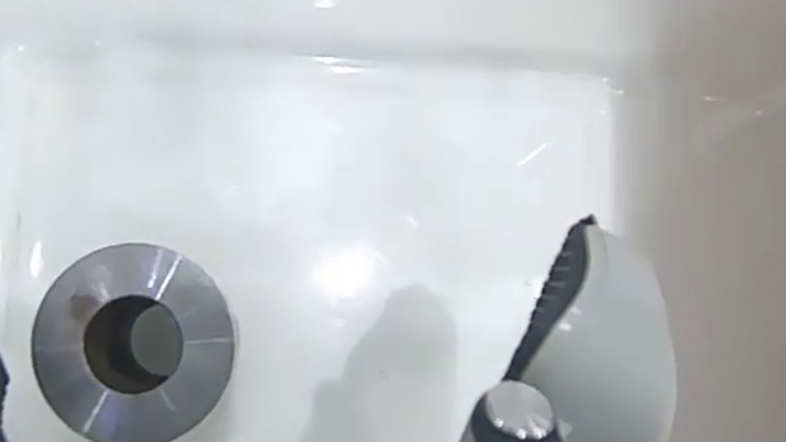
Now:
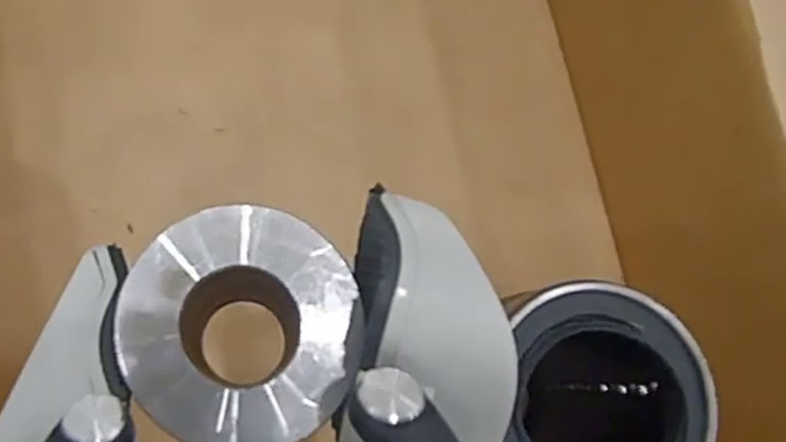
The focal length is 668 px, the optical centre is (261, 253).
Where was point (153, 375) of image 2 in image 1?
moved
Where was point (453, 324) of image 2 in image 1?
moved
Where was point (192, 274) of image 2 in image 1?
moved
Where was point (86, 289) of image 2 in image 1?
moved
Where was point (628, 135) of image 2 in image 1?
out of view
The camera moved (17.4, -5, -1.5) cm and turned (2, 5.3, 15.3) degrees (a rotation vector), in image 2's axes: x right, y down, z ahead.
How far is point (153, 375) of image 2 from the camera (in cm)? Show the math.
Match in image 1: it moved, so can't triangulate
Depth by eye ~ 10.5 cm
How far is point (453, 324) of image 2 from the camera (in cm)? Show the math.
Match in image 1: it moved, so can't triangulate
Depth by eye ~ 10.0 cm
